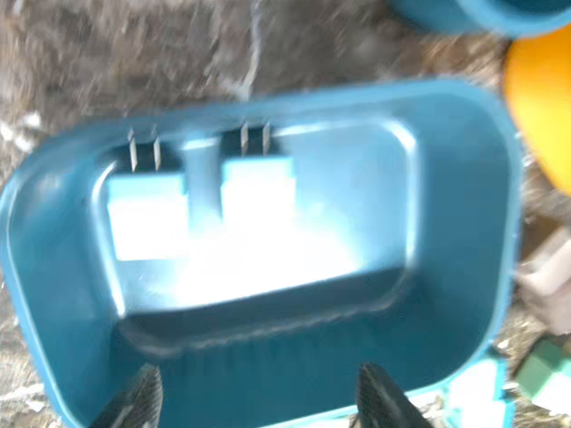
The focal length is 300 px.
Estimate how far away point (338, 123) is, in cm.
19.2
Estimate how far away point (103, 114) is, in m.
0.173
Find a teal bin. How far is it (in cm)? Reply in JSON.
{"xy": [332, 204], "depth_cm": 20.6}
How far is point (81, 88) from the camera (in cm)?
16.8
